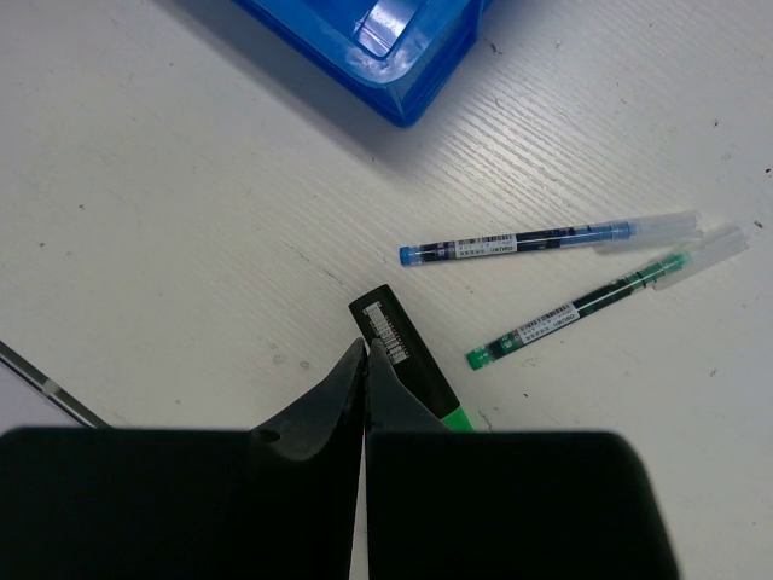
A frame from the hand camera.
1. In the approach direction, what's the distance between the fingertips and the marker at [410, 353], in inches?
1.9 inches more.
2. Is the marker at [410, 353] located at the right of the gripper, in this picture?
Yes.
